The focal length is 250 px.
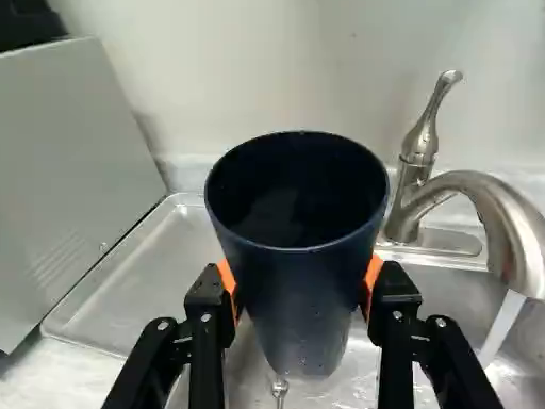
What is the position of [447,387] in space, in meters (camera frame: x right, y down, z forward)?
(0.071, 0.074, 0.095)

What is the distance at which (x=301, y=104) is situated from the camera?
45.1cm

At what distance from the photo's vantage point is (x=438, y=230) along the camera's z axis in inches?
16.88

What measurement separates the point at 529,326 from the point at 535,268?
13.80 inches

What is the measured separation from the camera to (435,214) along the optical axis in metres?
0.462

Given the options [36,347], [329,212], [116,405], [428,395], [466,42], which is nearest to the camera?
[116,405]

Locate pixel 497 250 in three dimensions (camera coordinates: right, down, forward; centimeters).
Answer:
(17.1, 3.5, 17.6)

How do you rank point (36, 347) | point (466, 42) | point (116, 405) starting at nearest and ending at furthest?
point (116, 405), point (466, 42), point (36, 347)

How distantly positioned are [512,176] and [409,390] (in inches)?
19.27

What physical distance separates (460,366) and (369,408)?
1.481 ft

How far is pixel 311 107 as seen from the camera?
17.64 inches

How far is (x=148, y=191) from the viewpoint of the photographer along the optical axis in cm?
52.8

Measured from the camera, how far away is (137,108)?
555 millimetres

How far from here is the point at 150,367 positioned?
0.349 feet

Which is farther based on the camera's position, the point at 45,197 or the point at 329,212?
the point at 45,197

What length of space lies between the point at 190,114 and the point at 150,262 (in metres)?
0.291

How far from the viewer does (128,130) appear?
473 mm

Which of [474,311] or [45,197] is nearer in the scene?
[45,197]

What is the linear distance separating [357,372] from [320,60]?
1.813 feet

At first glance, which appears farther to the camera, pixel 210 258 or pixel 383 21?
pixel 210 258

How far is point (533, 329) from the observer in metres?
0.363

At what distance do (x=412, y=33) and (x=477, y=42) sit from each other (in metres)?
0.090

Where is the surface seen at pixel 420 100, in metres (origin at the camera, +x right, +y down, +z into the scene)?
(0.239, -0.167, 0.388)
